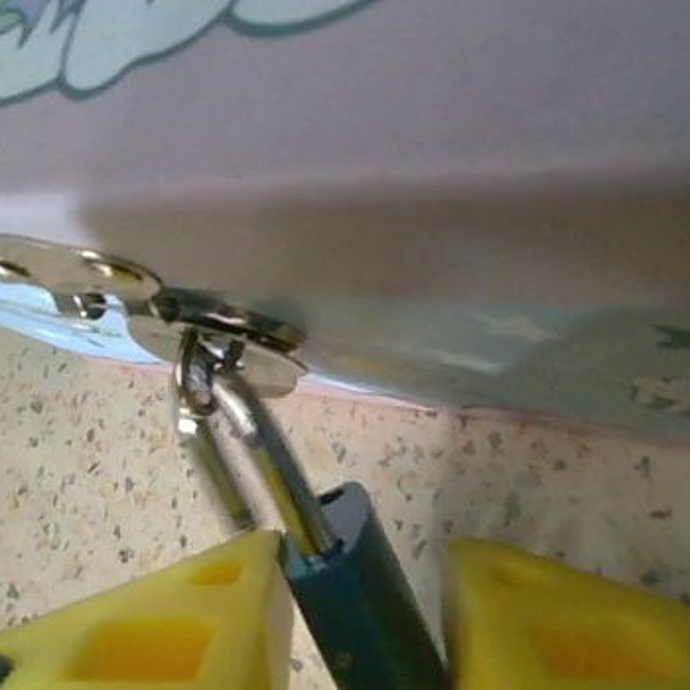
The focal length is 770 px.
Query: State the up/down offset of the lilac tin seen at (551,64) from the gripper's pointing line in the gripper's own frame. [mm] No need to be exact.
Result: 66 mm up
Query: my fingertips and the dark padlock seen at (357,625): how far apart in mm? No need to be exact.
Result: Around 14 mm
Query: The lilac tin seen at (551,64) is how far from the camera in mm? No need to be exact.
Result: Around 34 mm
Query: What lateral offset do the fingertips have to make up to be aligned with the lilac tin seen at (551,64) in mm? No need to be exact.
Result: 7 mm right
